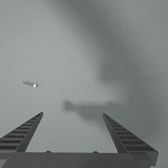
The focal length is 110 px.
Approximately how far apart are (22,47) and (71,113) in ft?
0.61

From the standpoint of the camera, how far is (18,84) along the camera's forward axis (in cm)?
23.0

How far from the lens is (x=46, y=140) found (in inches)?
10.55

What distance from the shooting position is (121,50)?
234 mm

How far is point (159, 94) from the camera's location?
26.5 cm

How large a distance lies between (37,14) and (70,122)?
247 mm

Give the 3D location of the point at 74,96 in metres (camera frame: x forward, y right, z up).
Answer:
(0.248, -0.025, -0.029)

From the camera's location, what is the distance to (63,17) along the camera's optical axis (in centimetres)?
20.9

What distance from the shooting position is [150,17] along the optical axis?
0.23m

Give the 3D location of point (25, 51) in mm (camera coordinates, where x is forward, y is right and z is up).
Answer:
(216, -125, 69)

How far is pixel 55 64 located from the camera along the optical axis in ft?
0.75

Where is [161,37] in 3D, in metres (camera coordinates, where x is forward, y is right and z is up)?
(0.235, 0.162, 0.098)

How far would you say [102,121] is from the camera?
26.9 cm

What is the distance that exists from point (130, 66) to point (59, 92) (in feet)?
0.56

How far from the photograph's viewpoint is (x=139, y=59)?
242 millimetres
